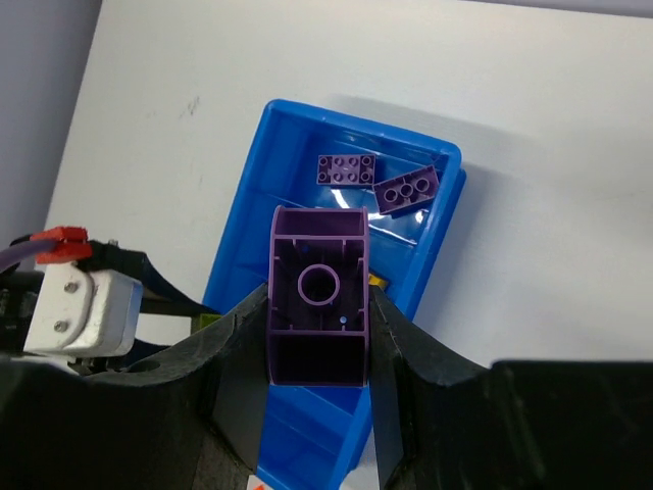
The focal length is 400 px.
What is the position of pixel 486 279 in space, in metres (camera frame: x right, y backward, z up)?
(0.145, -0.383, -0.035)

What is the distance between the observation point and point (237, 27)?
1.693ft

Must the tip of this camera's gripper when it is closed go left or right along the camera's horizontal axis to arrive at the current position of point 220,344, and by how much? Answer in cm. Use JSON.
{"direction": "left", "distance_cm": 2.0}

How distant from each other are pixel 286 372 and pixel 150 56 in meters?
0.605

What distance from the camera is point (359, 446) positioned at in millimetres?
362

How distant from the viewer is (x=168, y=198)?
21.79 inches

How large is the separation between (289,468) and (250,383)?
0.348m

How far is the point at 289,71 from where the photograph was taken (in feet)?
1.577

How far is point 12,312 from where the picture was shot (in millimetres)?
249

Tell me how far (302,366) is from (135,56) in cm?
63.2

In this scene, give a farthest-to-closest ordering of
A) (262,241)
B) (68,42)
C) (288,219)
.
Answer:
1. (68,42)
2. (262,241)
3. (288,219)

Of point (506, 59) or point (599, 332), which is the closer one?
point (599, 332)

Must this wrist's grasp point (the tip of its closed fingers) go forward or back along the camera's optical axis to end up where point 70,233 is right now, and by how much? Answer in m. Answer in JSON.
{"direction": "forward", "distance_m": 0.053}

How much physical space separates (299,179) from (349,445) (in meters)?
0.282

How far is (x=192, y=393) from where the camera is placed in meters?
0.063

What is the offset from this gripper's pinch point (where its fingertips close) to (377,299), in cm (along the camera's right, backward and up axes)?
(1.8, 2.5, 0.1)

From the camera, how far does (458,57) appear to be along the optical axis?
401mm

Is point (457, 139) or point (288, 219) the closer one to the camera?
point (288, 219)

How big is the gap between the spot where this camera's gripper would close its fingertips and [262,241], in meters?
0.312

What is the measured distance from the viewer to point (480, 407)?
3.8 centimetres

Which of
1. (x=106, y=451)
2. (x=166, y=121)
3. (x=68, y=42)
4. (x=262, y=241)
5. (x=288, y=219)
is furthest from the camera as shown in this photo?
(x=68, y=42)

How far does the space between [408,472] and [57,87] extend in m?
0.801

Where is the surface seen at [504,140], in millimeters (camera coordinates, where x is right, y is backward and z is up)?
(162, -380, 98)

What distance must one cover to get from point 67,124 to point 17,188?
0.438 ft

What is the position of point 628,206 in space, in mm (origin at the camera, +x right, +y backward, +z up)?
(251, -339, 31)

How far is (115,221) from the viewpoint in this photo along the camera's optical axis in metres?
0.595

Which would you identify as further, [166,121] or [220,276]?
[166,121]
